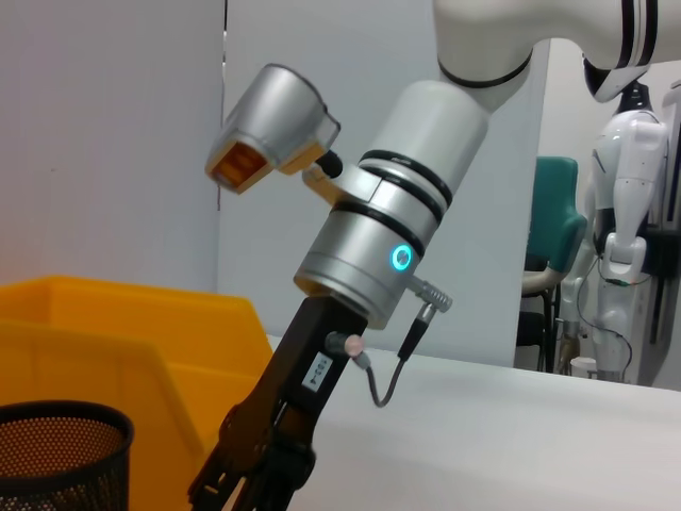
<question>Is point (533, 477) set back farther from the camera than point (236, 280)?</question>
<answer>No</answer>
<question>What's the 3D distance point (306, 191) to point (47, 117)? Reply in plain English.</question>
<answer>I'd say 0.354 meters.</answer>
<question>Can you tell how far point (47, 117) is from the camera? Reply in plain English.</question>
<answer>0.535 meters or so.</answer>
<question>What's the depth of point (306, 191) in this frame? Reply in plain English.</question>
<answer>It's 0.825 meters away.</answer>
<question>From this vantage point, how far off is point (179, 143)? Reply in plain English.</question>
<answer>0.746 meters, roughly.</answer>
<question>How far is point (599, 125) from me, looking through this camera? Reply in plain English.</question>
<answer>2.180 meters.</answer>
